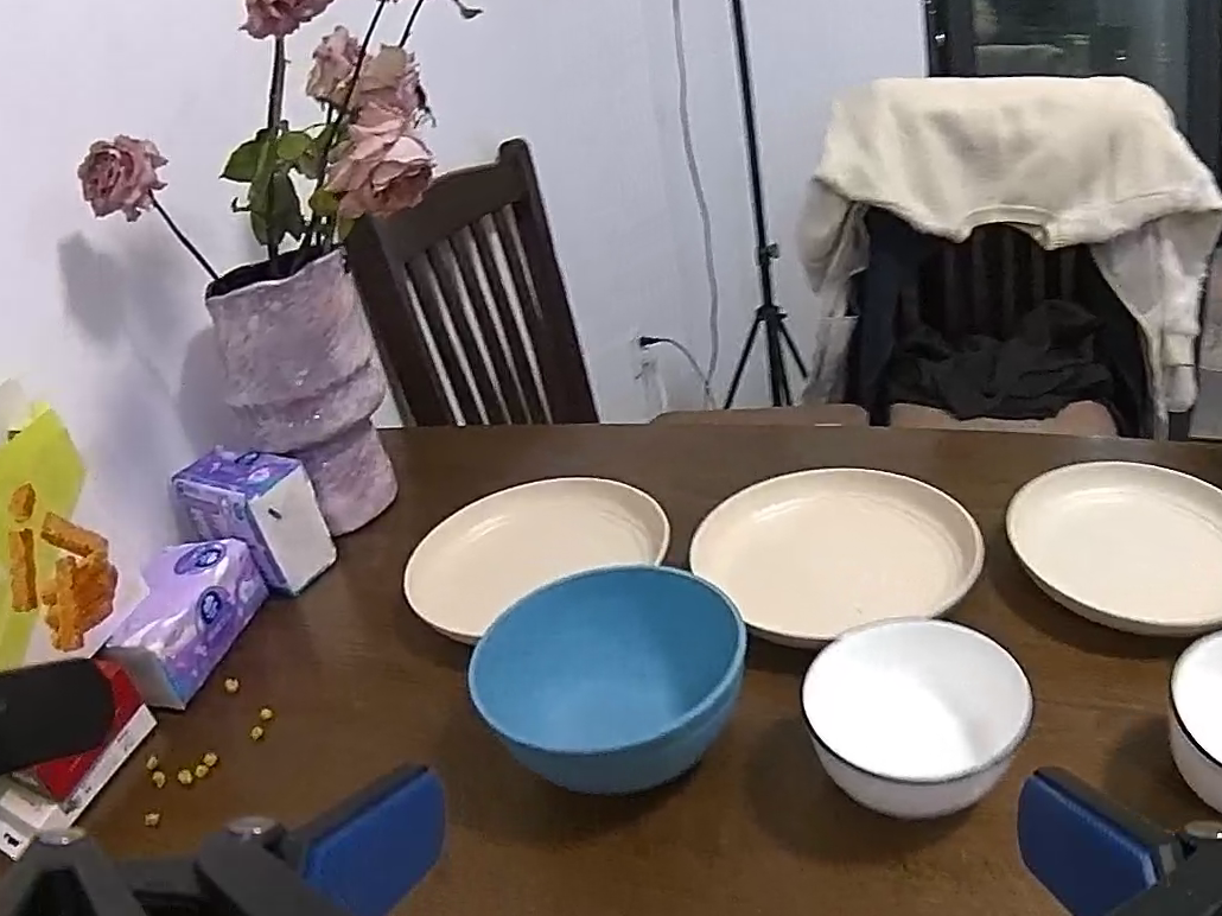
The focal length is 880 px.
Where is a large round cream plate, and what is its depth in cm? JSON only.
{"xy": [530, 536], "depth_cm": 68.5}
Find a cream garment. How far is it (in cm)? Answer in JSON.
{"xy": [1077, 161], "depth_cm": 120.4}
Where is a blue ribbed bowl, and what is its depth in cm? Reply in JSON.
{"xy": [610, 681], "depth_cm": 52.4}
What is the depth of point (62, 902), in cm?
6.7
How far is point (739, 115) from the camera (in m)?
1.634
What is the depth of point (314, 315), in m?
0.631
